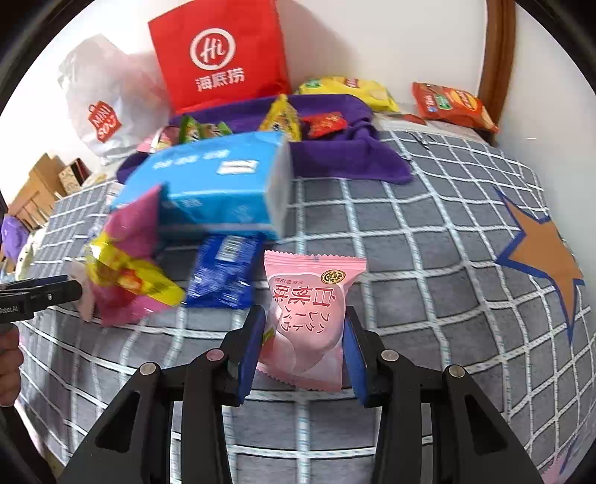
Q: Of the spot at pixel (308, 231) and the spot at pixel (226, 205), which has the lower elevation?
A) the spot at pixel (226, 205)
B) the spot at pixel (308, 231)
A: B) the spot at pixel (308, 231)
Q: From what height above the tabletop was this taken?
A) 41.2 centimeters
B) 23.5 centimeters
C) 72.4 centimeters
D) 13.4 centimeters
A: D) 13.4 centimeters
